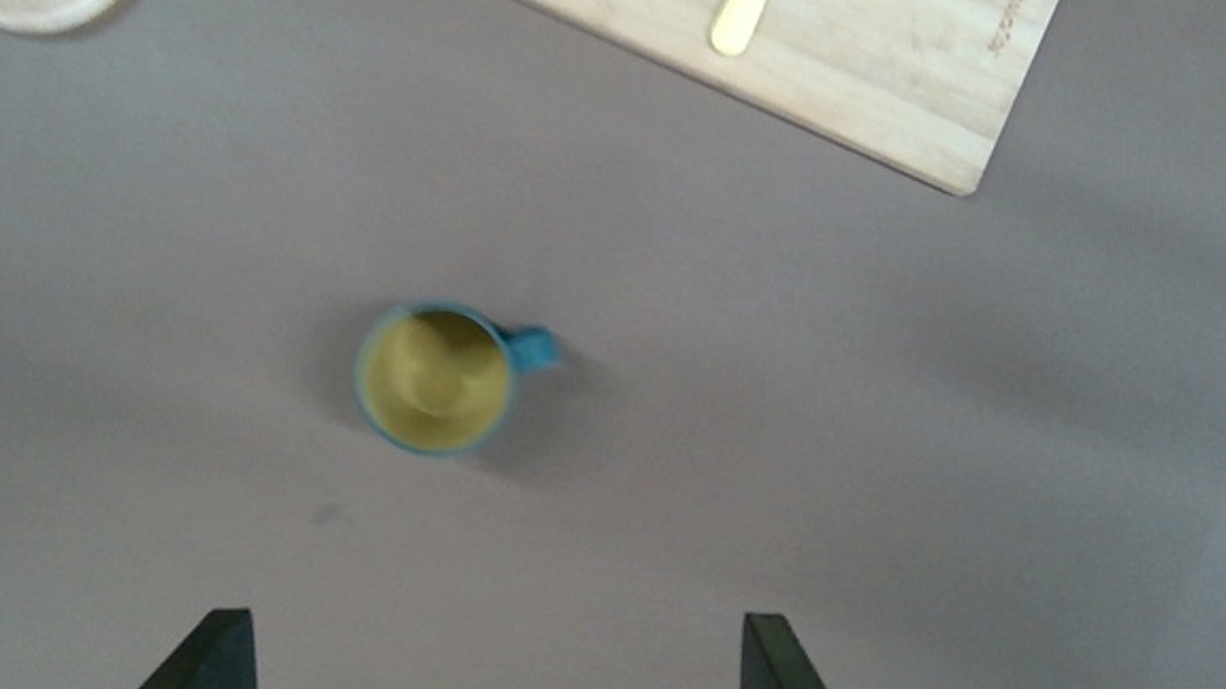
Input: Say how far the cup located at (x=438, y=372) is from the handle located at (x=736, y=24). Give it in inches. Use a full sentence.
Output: The straight-line distance between the cup located at (x=438, y=372) and the handle located at (x=736, y=24) is 11.2 inches.
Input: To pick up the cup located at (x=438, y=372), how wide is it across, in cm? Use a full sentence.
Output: The estimated width of the cup located at (x=438, y=372) is 9.9 centimetres.
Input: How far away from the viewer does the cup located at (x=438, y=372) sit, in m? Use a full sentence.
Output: The cup located at (x=438, y=372) is at a depth of 0.529 metres.
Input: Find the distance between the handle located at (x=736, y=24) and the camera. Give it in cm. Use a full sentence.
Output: From the lens, the handle located at (x=736, y=24) is about 50.2 centimetres away.
